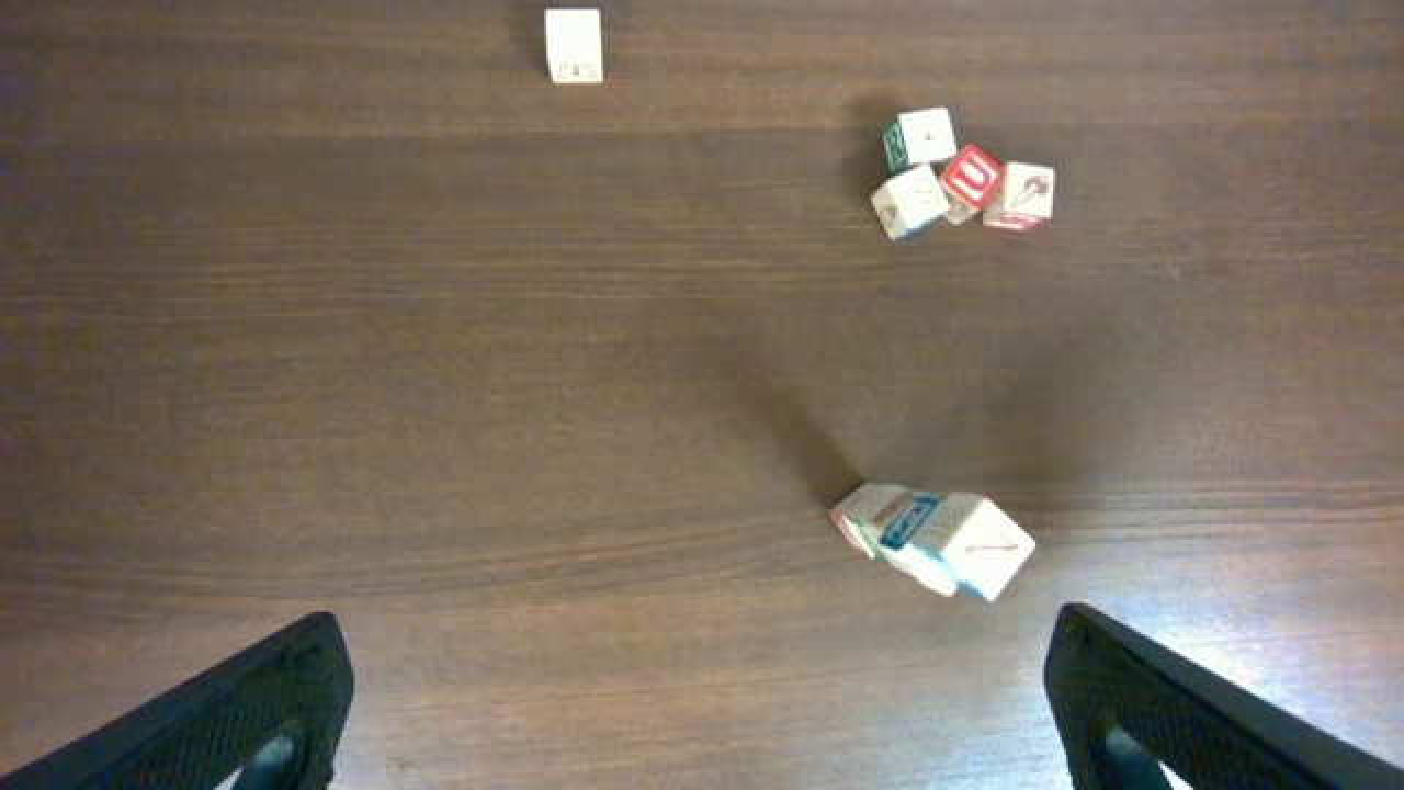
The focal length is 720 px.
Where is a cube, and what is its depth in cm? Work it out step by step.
Position in the image: (918, 141)
Opposite edges: (886, 146), (954, 129)
Size in the image = √((954 − 886)² + (146 − 129)²) = 70 px
Physical size ≈ 4.0 cm
Depth = focal length × physical size ÷ size in the image = 720 × 4.0 ÷ 70 = 41.1 cm
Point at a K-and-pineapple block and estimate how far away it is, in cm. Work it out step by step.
Position in the image: (909, 198)
Opposite edges: (880, 216), (939, 186)
Size in the image = √((939 − 880)² + (216 − 186)²) = 66 px
Physical size ≈ 3.7 cm
Depth = focal length × physical size ÷ size in the image = 720 × 3.7 ÷ 66 = 40.4 cm
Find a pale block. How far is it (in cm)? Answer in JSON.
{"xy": [567, 64], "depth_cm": 40.9}
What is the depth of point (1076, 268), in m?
0.461
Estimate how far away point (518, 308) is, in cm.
42.2
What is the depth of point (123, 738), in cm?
6.3
